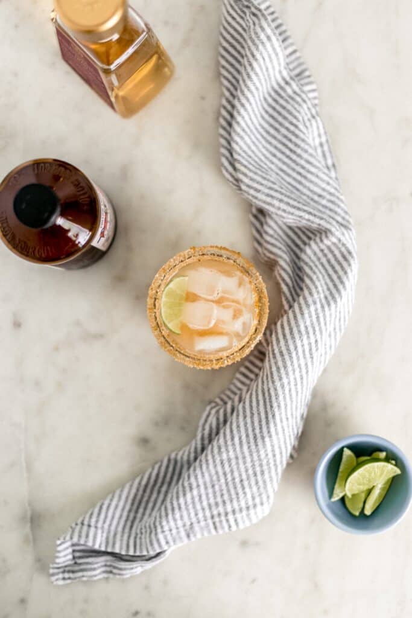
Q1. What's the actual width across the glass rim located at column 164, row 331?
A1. ~0.088m

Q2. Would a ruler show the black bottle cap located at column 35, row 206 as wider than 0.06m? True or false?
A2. false

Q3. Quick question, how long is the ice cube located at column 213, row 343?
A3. ~0.027m

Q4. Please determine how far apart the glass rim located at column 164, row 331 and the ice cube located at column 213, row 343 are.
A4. ~0.037m

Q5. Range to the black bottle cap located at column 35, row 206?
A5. ~0.655m

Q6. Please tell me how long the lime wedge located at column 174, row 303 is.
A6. ~0.040m

